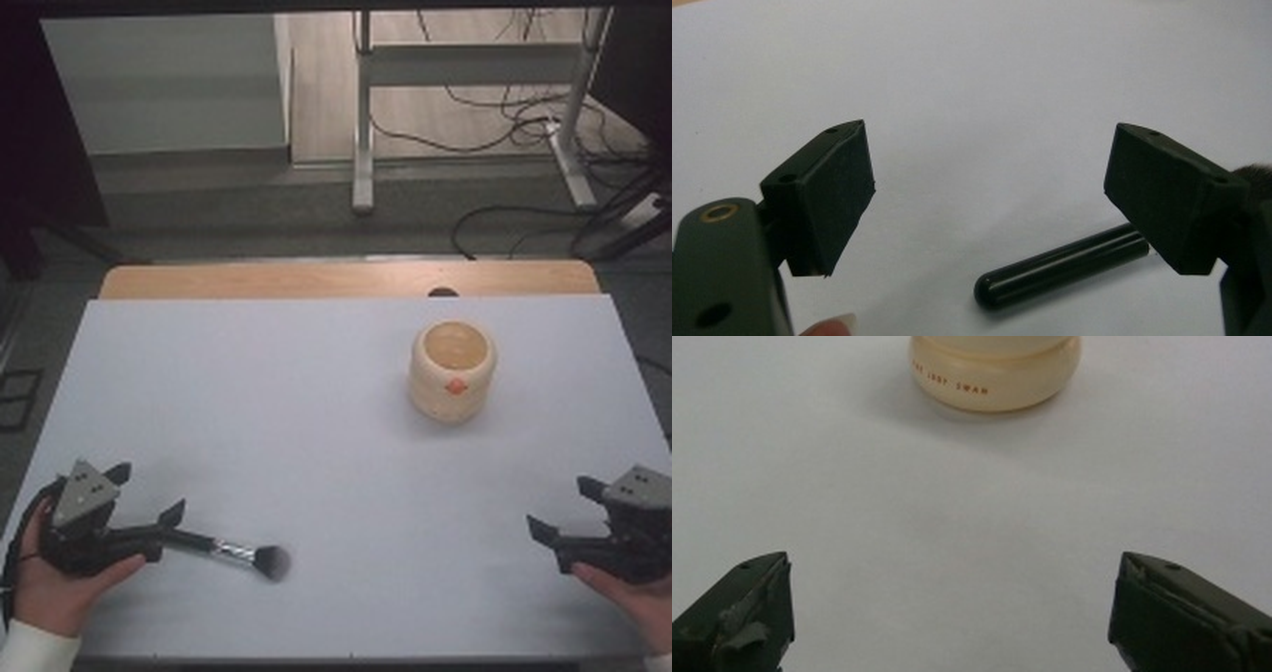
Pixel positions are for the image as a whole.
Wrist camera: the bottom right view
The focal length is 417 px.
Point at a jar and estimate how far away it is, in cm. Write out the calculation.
Location: (995, 371)
Edge pixels: (913, 370), (1073, 370)
Size in pixels = 1073 − 913 = 160 px
Real size ≈ 9.1 cm
Distance from the camera = focal length × real size / size in pixels = 417 × 9.1 / 160 = 23.7 cm
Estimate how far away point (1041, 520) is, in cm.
19.4
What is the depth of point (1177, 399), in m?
0.238
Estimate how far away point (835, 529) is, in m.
0.201
